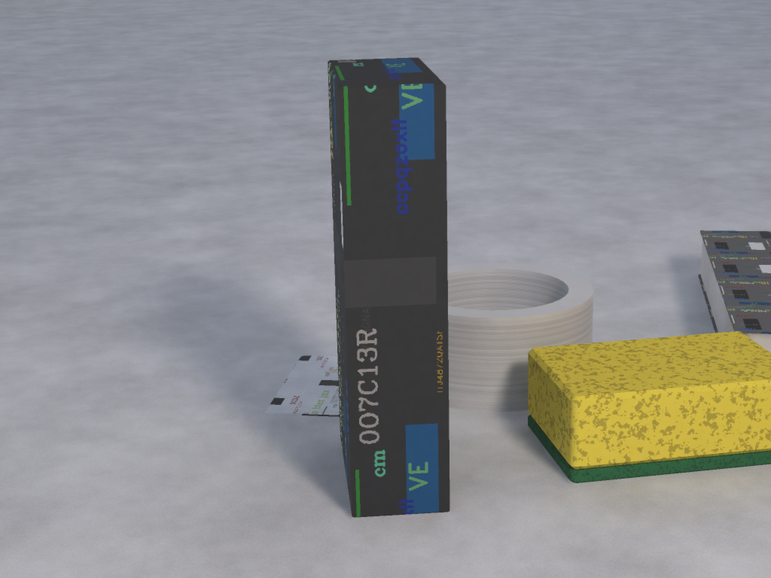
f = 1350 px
**Question:** Can you tell how far the sponge at (652, 405) is from the camera? A rough figure will do.
**Answer:** The distance from the camera to the sponge at (652, 405) is 570 mm.

**Question:** Does the spot at pixel (556, 183) or the box at (391, 283) sit farther from the camera?
**Answer:** Ranking the spot at pixel (556, 183) and the box at (391, 283) by depth, the farther comes out as the spot at pixel (556, 183).

**Question:** How far away does the spot at pixel (595, 436) sit from the point where this was shot? A rough figure will do.
**Answer:** From the lens, the spot at pixel (595, 436) is about 569 mm away.

**Question:** How far is the spot at pixel (429, 491) from me, looking through this camera? A rough figure will do.
**Answer:** From the viewpoint of this photo, the spot at pixel (429, 491) is 547 mm away.

